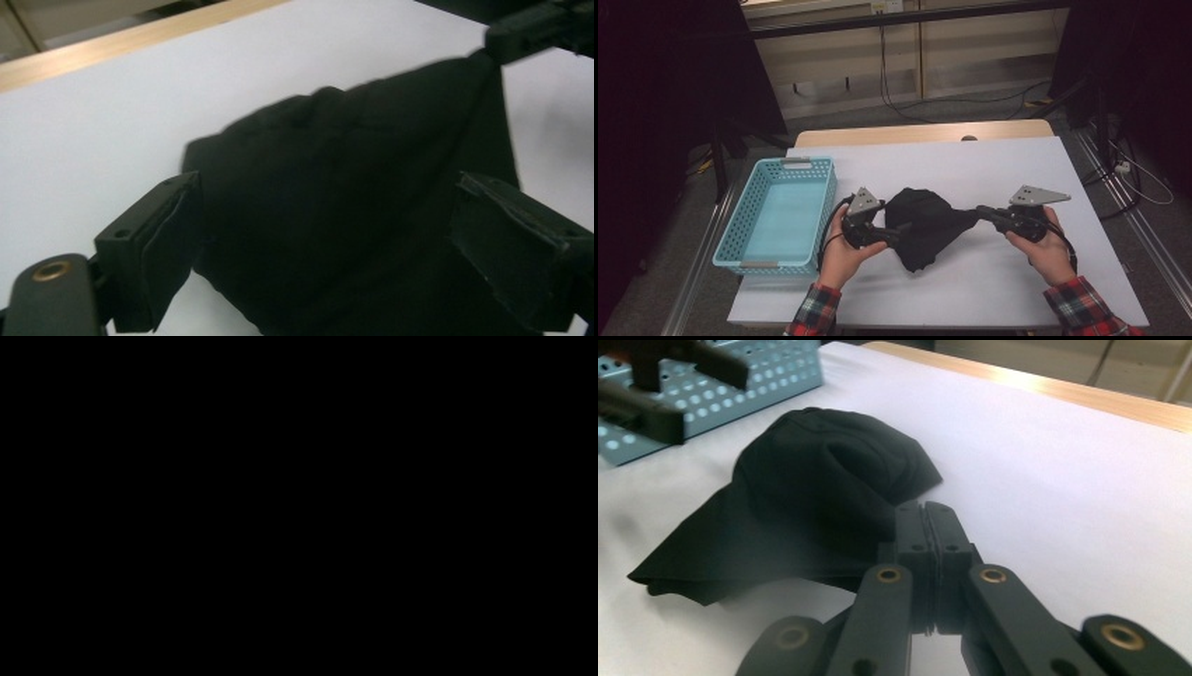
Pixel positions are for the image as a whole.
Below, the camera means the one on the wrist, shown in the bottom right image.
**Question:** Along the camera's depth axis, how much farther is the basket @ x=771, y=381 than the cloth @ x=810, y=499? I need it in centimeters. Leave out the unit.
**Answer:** 19.7

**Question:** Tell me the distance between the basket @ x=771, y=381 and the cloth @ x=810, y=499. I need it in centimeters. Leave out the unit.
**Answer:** 27.1

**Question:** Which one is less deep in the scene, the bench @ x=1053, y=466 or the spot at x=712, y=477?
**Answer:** bench @ x=1053, y=466

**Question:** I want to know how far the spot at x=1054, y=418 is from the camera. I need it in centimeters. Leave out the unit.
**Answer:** 30.5

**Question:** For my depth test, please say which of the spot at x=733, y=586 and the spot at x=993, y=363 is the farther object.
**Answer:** spot at x=993, y=363

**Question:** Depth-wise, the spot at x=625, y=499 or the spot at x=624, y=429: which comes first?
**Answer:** spot at x=624, y=429

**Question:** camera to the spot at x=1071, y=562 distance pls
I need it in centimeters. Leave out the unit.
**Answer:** 18.6

